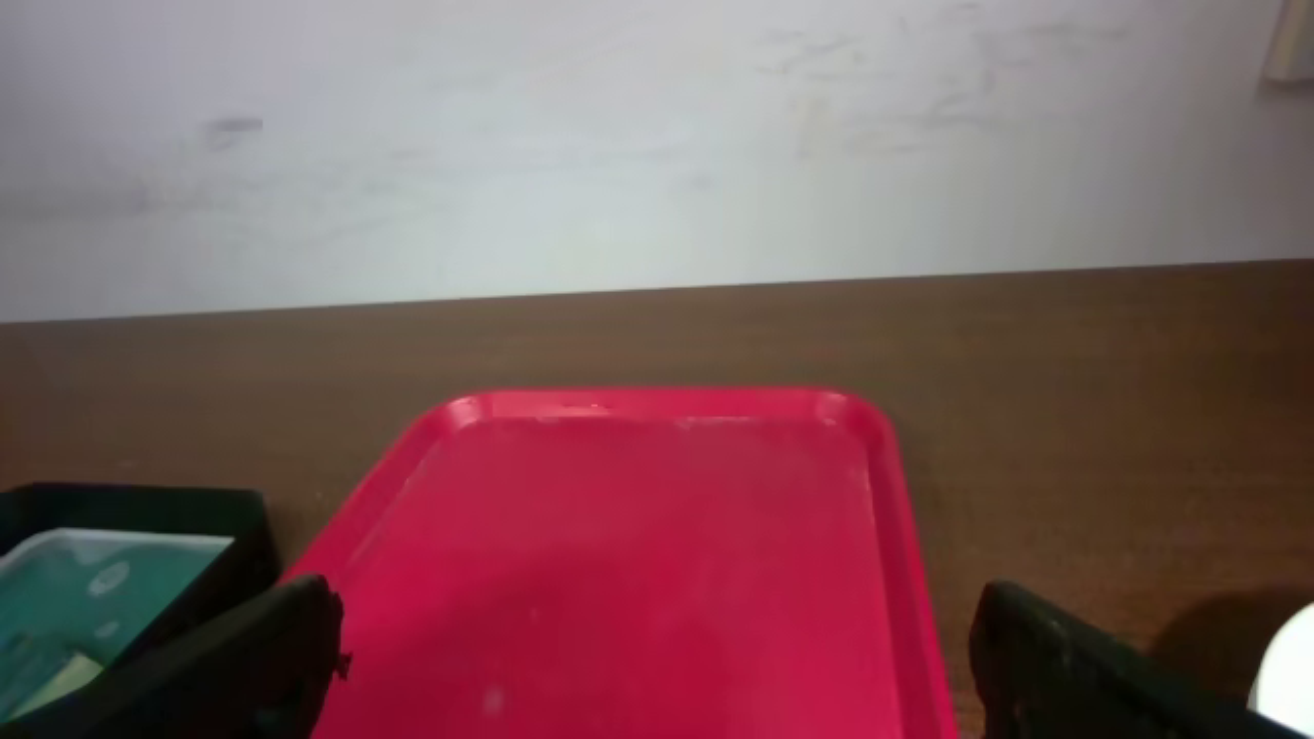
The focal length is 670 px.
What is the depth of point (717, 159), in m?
0.571
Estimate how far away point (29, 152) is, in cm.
66.5
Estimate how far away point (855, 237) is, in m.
0.587
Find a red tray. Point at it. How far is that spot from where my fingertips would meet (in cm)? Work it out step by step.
Where the fingertips would meet: pixel (649, 611), depth ≈ 9.5 cm
Red tray: pixel (619, 561), depth ≈ 33.4 cm
Forward = object depth - fingertip depth = 33.4 - 9.5 = 23.9 cm
Right of the fingertips ≈ -1.6 cm
Down from the fingertips ≈ 6.2 cm
Straight-line distance = √(forward² + right² + down²) = √(23.9² + (-1.6)² + 6.2²) = 24.7 cm
